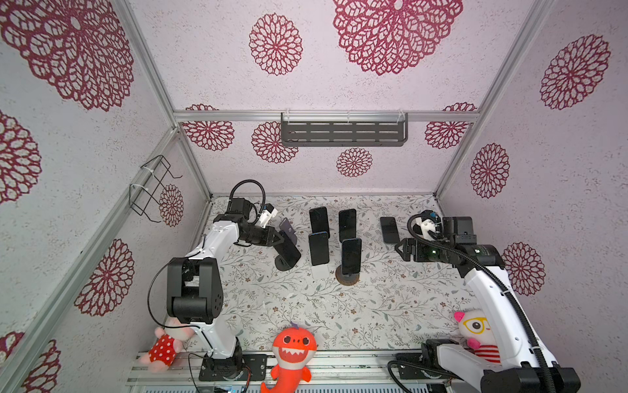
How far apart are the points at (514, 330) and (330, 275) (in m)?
0.607
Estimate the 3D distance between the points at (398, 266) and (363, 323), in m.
0.281
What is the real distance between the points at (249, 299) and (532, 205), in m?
0.988
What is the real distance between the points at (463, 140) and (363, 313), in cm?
83.1
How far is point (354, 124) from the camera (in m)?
0.961
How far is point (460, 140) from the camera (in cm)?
105.3
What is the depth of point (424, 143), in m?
1.076
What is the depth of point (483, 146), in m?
0.965
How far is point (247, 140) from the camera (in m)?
1.047
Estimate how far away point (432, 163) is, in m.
1.149
